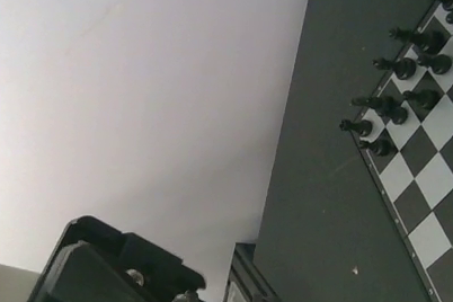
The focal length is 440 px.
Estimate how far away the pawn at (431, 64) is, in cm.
31.6
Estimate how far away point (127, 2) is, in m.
0.628
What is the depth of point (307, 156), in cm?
56.5
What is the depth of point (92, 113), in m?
0.656
